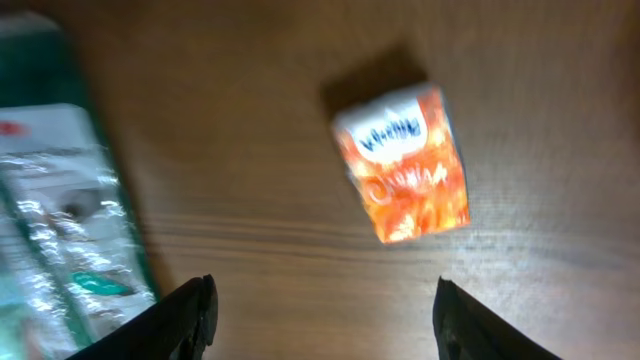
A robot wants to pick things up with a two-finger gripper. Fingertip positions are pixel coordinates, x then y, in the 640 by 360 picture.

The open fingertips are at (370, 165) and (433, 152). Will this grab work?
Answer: No

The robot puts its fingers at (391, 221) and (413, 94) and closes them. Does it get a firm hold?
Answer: No

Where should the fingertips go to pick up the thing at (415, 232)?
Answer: [[338, 184], [470, 139]]

